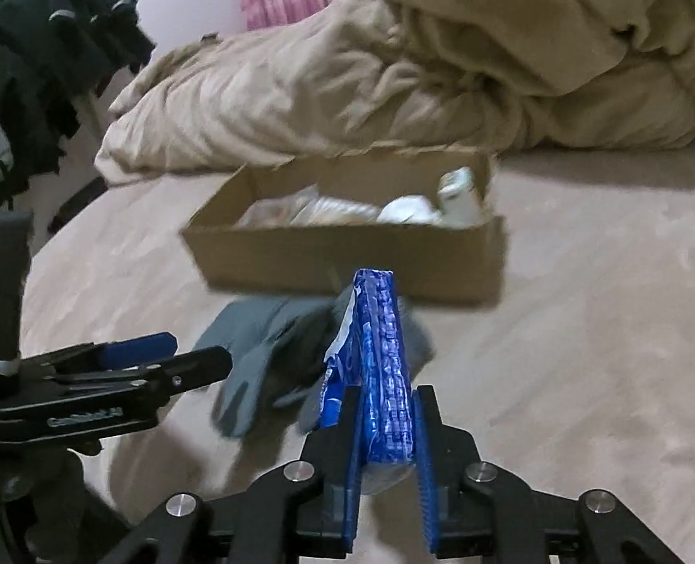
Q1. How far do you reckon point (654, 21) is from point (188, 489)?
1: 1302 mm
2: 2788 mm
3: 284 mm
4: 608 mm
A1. 4

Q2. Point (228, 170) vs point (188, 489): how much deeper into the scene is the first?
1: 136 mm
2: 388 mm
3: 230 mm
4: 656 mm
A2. 2

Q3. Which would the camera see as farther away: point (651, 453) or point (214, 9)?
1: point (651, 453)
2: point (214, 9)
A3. 2

